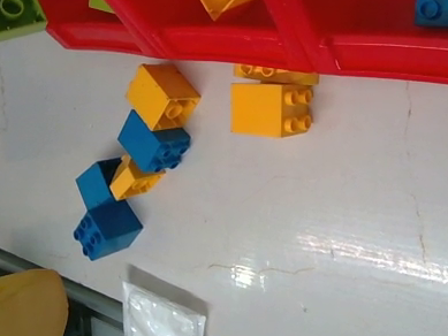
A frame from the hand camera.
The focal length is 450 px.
distance from fingertips to the tray at <435, 52>: 14.5 centimetres
